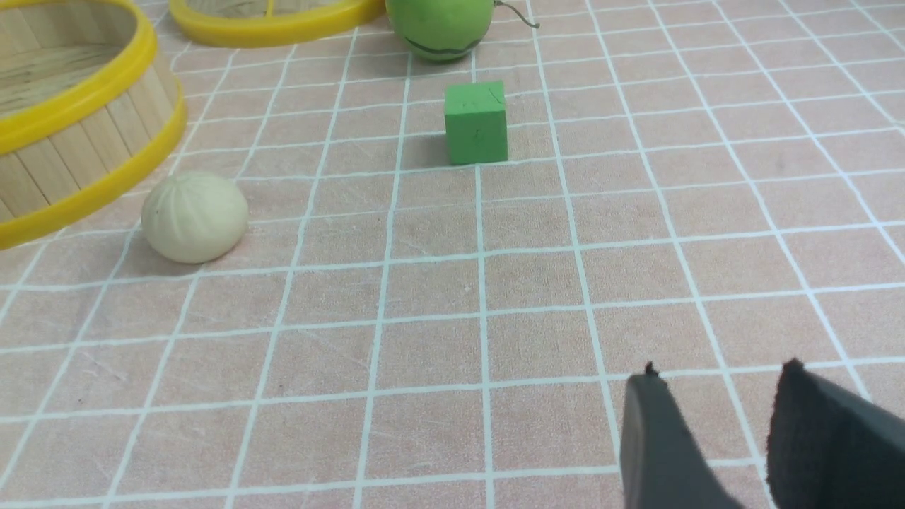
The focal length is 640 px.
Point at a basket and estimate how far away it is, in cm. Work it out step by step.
Pixel: (230, 23)
Edge pixels: (177, 24), (361, 24)
Apparent span = 361 - 177 = 184 px
Real span ≈ 15.7 cm
Depth = focal length × real span / apparent span = 640 × 15.7 / 184 = 54.6 cm
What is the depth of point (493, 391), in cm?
26.4
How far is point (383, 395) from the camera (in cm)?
26.8
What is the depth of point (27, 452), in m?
0.264
